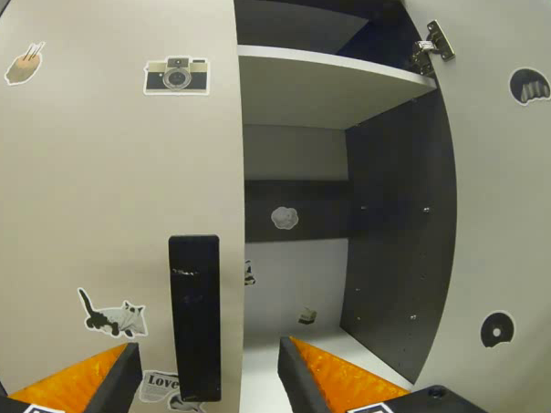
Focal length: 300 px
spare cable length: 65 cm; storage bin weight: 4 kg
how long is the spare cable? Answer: the spare cable is 65 cm long.
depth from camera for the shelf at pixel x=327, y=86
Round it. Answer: 13 inches
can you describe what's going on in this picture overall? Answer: the view looks into a mostly empty cabinet with pale panels and a dark side wall. stickers, including a camera and a cat, decorate the panels, and a black vertical handle is on the left one. two gripper fingers with orange parts reach in from the bottom of the view.
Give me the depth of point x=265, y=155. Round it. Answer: 21 inches
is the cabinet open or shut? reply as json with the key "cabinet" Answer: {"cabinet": "open"}
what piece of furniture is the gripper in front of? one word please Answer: cabinet
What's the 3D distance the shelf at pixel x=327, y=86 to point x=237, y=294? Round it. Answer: 11 inches
